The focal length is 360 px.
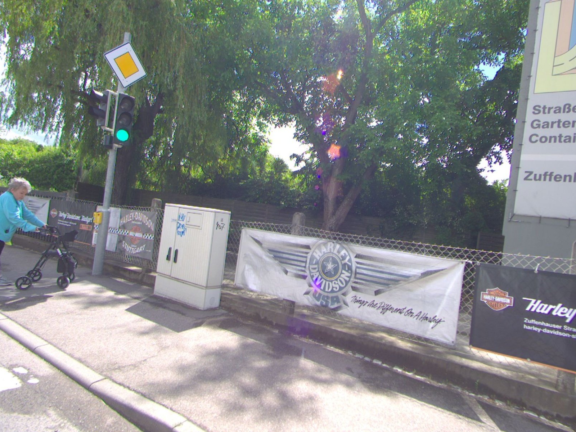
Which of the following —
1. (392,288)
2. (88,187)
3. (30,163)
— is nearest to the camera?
(392,288)

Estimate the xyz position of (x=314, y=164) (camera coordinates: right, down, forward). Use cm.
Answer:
(132, -241, 1733)

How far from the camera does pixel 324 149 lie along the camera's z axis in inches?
600

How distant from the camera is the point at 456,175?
15.2 metres

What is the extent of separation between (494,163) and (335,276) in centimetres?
1281

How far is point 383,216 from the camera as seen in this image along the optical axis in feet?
50.5

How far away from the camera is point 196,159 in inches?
646

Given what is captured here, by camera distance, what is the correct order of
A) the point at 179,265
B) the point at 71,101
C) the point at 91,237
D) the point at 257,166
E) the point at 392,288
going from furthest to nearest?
1. the point at 257,166
2. the point at 71,101
3. the point at 91,237
4. the point at 179,265
5. the point at 392,288

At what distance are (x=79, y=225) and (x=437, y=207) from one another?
1333 cm

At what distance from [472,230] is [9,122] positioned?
66.1 feet

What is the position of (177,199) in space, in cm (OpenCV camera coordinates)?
(-556, -79, 1844)

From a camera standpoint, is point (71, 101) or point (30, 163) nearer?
point (71, 101)

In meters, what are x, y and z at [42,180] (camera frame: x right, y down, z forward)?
(-19.41, -2.70, 29.65)

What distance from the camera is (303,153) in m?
18.5

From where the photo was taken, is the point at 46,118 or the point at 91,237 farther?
the point at 46,118

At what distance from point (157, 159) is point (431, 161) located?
14393mm

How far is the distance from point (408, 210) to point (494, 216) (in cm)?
571

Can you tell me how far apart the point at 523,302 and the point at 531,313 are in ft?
0.36

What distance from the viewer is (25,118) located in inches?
626

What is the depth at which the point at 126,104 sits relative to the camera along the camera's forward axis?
6.51m

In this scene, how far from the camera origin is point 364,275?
3969 mm

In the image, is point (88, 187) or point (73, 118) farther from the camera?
point (88, 187)

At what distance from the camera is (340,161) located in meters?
14.3
